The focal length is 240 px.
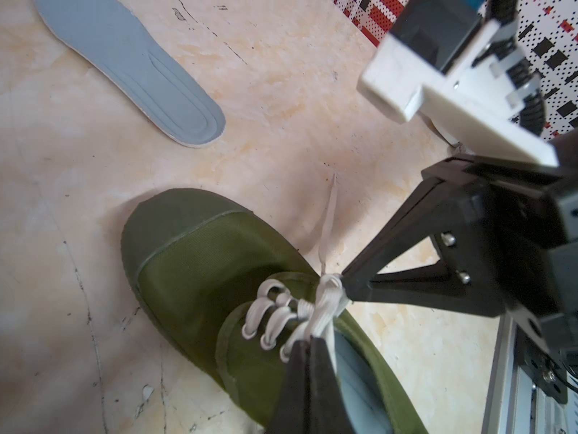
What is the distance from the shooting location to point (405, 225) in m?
0.12

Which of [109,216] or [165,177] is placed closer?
[109,216]

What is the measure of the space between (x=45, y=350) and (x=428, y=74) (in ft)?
0.80

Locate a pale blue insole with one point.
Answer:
(358, 379)

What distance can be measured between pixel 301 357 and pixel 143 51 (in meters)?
0.32

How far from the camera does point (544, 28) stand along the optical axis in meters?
0.38

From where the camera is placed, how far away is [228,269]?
0.17 meters

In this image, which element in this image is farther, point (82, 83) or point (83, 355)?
point (82, 83)

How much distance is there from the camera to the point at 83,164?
204 millimetres

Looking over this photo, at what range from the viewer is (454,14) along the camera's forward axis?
0.09m

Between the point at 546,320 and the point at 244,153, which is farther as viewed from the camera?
the point at 244,153

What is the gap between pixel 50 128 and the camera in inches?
8.16

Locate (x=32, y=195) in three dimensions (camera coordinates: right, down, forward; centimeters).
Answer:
(-17.7, -1.4, 18.4)

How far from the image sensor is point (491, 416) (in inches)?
9.20

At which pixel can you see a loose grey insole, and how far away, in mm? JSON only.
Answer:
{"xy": [138, 67], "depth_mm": 254}

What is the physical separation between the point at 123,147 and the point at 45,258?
96mm

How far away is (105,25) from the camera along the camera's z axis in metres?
0.26

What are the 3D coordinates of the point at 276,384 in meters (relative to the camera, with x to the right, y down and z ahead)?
(-0.005, 0.081, 0.127)

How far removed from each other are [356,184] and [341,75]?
0.21m
